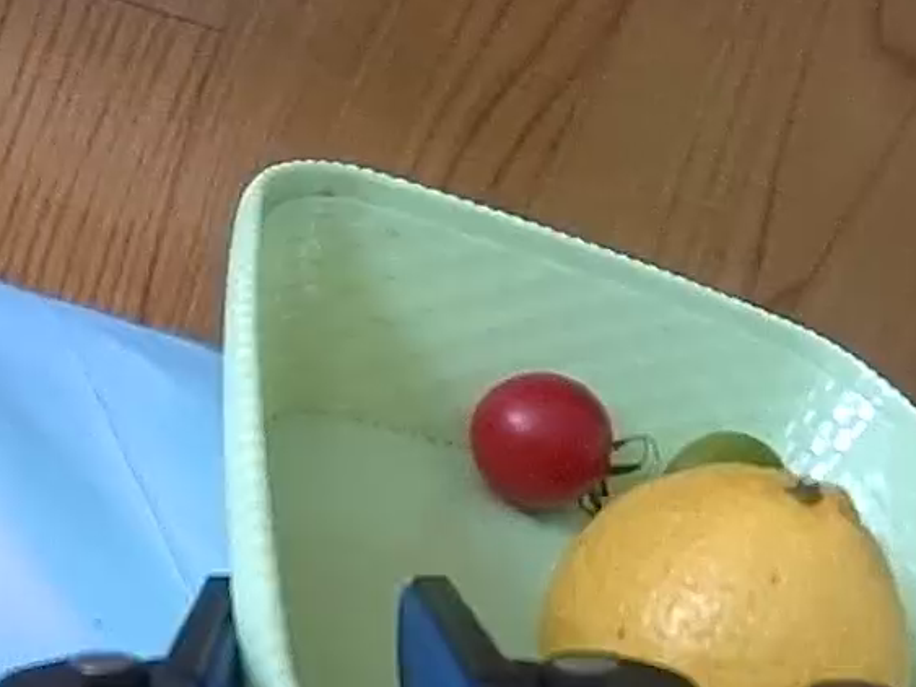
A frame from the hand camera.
[request] Which way would a fan aimed from the yellow lemon at the red tomato seen at x=537, y=430 push the air, left or right as seen by the camera?
[reply] left
[request] If the yellow lemon were slid straight toward the red tomato seen at x=537, y=430, would it move left or right across the image?
[reply] left
[request] In a top-to-bottom list of what's in the photo, would the red tomato seen at x=537, y=430 be placed ahead of the yellow lemon?
[reply] yes
